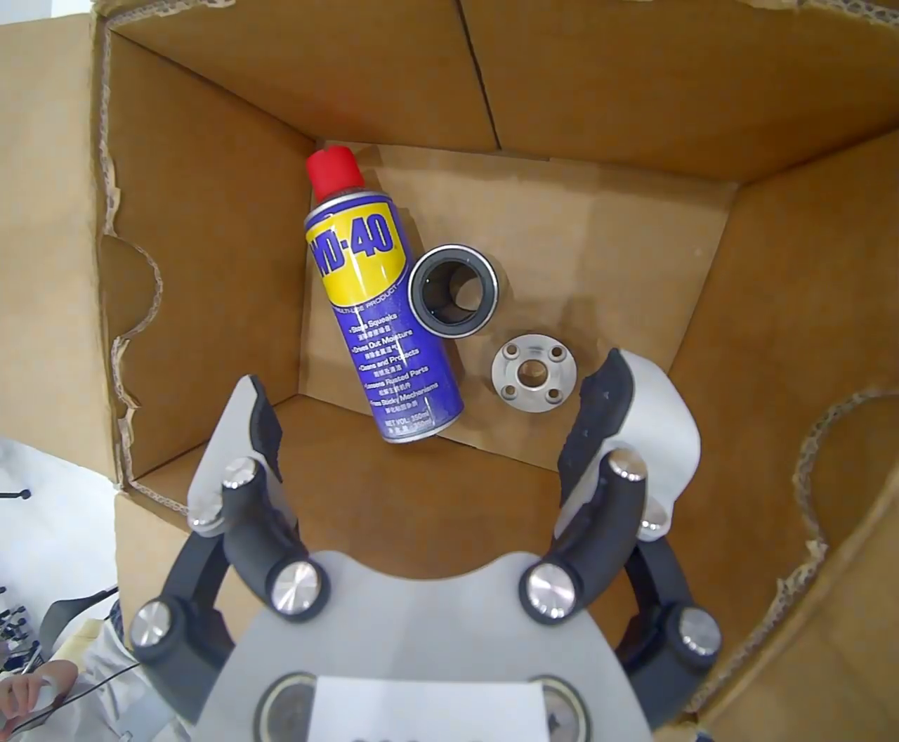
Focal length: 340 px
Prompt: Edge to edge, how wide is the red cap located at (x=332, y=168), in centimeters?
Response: Around 2.9 centimeters

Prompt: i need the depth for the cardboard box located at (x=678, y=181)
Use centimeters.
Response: Around 19.6 centimeters

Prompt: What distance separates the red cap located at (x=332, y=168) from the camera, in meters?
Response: Around 0.195 meters

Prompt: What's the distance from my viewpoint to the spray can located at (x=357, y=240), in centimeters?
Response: Around 19.2 centimeters

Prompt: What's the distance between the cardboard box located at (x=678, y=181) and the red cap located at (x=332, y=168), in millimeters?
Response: Around 212 millimeters

